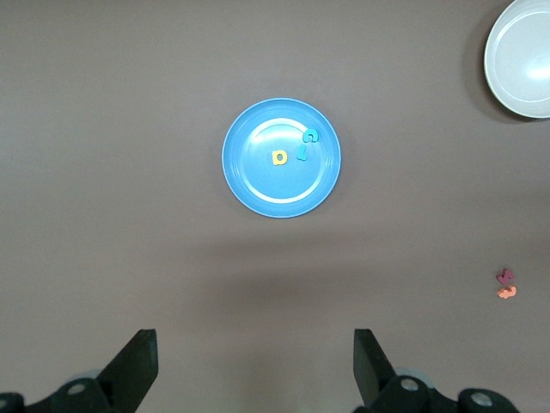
Are my fingertips within 1000 millimeters of the blue plate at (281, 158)? Reply YES or NO.
YES

